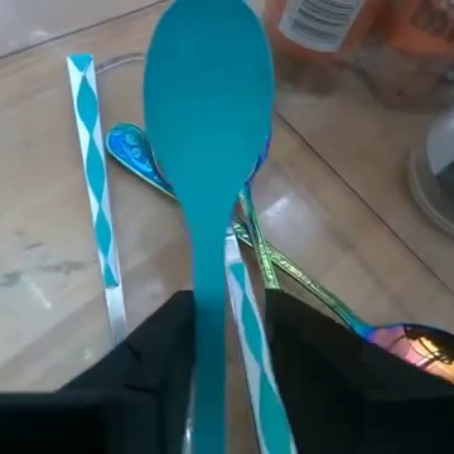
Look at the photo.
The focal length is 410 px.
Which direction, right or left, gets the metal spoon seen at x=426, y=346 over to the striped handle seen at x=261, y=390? Left
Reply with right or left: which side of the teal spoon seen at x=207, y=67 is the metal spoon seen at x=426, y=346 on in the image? Right
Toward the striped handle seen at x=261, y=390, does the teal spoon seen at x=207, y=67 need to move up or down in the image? Down
